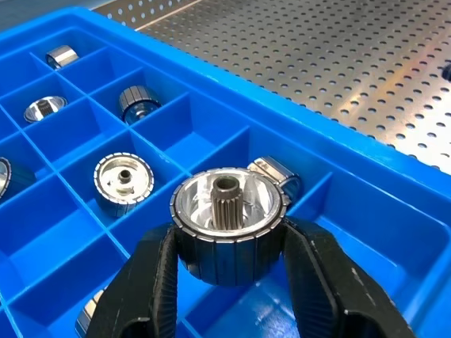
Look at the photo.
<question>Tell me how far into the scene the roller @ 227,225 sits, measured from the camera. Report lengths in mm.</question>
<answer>About 93 mm.</answer>
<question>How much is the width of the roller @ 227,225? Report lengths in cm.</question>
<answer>About 3.0 cm.</answer>
